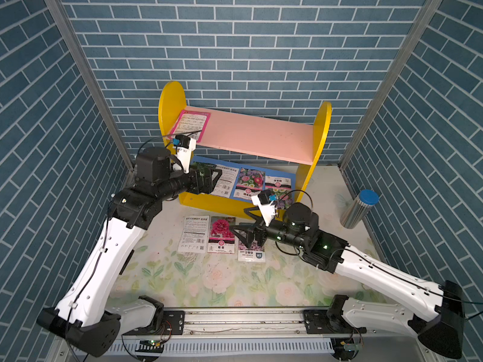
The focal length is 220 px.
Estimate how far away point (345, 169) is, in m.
1.274
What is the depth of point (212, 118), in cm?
82.9
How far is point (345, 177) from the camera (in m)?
1.253
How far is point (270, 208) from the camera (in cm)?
58.9
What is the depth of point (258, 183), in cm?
96.7
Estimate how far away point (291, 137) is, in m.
0.769
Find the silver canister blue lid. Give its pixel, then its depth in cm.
(354, 216), 92.1 cm
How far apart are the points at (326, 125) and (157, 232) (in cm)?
77.8
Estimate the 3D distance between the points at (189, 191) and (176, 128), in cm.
30.0
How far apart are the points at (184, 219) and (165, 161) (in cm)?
59.2
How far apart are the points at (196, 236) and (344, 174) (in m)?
0.902
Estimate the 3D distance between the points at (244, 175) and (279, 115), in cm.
32.9
